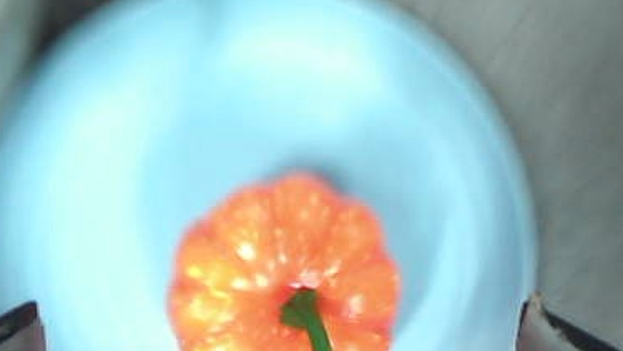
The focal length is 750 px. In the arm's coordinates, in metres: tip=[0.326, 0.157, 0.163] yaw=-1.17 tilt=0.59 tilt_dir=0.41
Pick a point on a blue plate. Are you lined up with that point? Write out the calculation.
Blue plate: at (215, 80)
Spot straight below the gripper: (280, 331)
Gap right in the picture ≈ -0.027 m
Gap up in the picture ≈ 0.097 m
Picture right, in the arm's axes = (cos(yaw), sin(yaw)) = (cos(-1.17), sin(-1.17)) = (0.390, -0.921)
Picture up, in the arm's axes = (-sin(yaw), cos(yaw)) = (0.921, 0.390)
Move = gap right × picture right + gap up × picture up = -0.027 × (0.390, -0.921) + 0.097 × (0.921, 0.390) = (0.079, 0.063) m
Goal = tip + move = (0.326, 0.157) + (0.079, 0.063) = (0.405, 0.220) m
Distance to move = √(0.079² + 0.063²) = 0.101 m
Lined up (within 0.02 m)? 0.101 ≥ 0.02, so no
